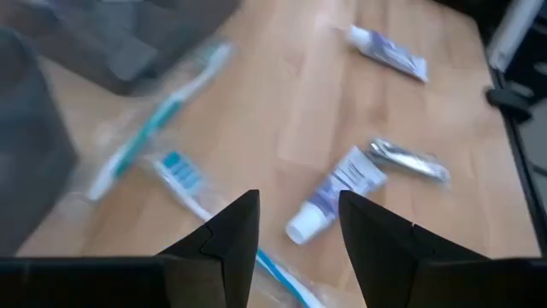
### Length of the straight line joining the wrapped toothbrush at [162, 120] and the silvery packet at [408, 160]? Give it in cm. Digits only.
19.9

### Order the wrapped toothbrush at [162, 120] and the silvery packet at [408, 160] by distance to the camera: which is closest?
wrapped toothbrush

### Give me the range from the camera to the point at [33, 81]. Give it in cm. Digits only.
10.4

